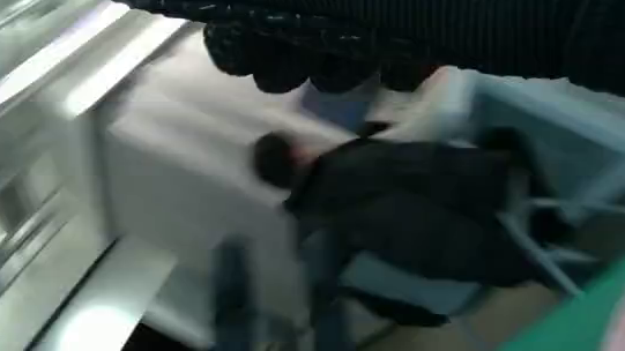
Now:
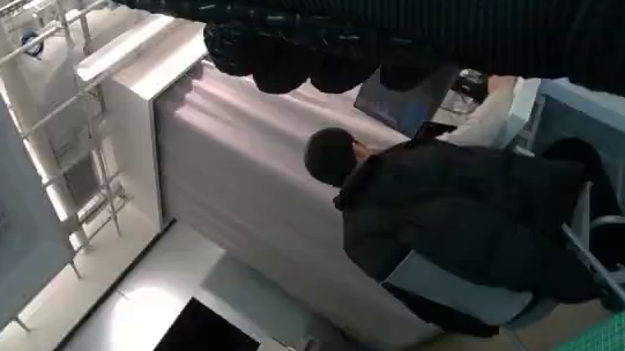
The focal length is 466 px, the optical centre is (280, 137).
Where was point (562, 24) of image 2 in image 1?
on the gripper
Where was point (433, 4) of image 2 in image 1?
on the gripper
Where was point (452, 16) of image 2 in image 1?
on the gripper
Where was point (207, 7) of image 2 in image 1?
on the gripper
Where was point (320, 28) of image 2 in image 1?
on the gripper
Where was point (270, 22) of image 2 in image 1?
on the gripper
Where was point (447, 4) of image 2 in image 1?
on the gripper
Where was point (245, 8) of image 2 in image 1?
on the gripper
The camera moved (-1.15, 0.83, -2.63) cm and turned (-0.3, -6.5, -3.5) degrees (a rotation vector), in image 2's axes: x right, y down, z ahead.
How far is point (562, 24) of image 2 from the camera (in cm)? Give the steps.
In image 1: it moves with the camera, so can't triangulate
Depth: about 5.5 cm
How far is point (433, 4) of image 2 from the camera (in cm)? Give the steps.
In image 1: it moves with the camera, so can't triangulate
Depth: about 6.0 cm
